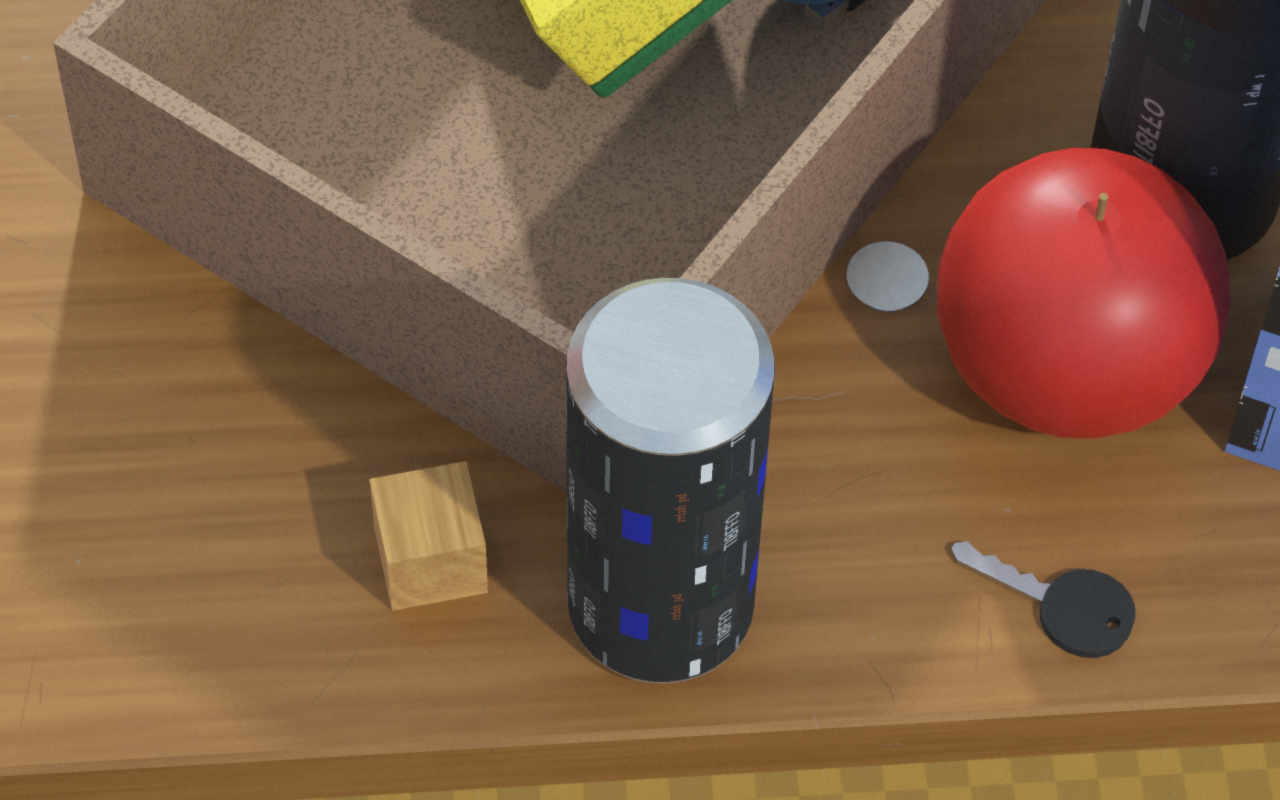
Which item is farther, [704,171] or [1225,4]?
[704,171]

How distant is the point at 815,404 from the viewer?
106.3 cm

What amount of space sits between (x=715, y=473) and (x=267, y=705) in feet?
0.55

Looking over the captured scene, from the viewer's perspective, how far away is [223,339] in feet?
3.52

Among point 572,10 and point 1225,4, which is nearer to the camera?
point 1225,4

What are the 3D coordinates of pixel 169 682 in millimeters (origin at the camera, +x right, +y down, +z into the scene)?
(-132, 79, 1011)

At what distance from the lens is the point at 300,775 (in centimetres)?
101.1

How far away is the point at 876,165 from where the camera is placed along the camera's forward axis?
1077 mm

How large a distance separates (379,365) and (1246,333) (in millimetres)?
259

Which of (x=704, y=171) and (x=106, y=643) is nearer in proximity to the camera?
(x=106, y=643)

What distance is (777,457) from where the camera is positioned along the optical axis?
105.3 centimetres

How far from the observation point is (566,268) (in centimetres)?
108.3

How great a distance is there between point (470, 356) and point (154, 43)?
0.477ft

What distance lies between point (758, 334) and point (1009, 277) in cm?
11.5

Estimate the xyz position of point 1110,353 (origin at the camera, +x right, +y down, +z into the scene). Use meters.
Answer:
(0.131, -0.013, 1.000)

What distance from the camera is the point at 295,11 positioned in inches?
44.60

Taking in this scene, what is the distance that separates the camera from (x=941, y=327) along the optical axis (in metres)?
1.04

